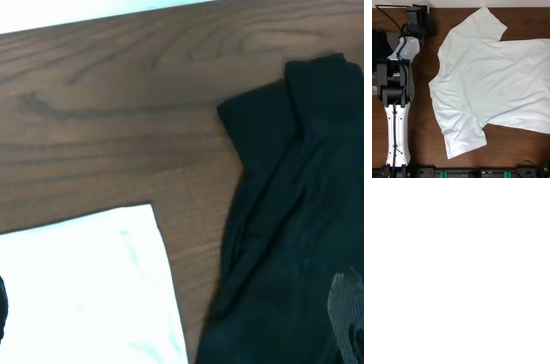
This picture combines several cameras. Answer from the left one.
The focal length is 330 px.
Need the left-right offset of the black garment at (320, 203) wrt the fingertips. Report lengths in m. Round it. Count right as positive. 0.13
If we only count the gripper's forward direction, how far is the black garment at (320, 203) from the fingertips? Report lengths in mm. 181
